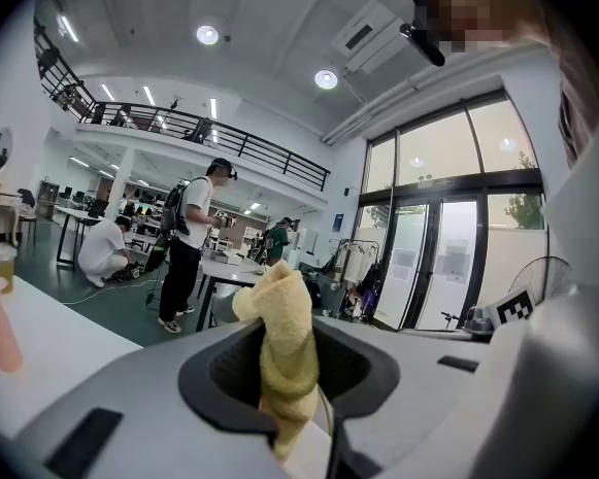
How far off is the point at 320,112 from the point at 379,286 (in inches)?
216.31

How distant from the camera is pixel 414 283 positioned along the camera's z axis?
2241 millimetres

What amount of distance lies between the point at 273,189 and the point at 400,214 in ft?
9.84

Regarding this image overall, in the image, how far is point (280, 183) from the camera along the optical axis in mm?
3940

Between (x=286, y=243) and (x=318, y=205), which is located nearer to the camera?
(x=286, y=243)

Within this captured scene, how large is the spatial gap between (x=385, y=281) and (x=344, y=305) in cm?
89.9

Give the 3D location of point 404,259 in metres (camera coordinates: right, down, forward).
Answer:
(1.906, 0.348, 2.533)

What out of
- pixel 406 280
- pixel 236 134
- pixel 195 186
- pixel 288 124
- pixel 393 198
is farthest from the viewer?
pixel 288 124

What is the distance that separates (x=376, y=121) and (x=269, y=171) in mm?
3172

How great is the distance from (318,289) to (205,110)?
6.76 meters

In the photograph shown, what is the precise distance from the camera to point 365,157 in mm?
3890

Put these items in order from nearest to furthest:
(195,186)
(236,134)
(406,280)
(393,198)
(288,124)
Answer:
(195,186), (406,280), (393,198), (236,134), (288,124)

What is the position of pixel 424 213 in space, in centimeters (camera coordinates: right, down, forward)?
(224.5, -46.2, 238.8)

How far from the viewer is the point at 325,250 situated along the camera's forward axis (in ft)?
13.41

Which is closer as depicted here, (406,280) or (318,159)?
(406,280)

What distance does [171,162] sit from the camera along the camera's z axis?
2.95 metres

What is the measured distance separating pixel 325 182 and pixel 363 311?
4.00m

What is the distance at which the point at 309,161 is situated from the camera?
449.8cm

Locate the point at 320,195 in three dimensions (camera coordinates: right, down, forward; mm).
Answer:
(615, -1307, 4463)

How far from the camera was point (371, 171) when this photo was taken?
378.0cm

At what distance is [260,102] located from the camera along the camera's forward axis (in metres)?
3.60

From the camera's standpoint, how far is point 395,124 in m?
3.09

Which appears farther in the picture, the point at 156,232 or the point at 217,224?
the point at 156,232
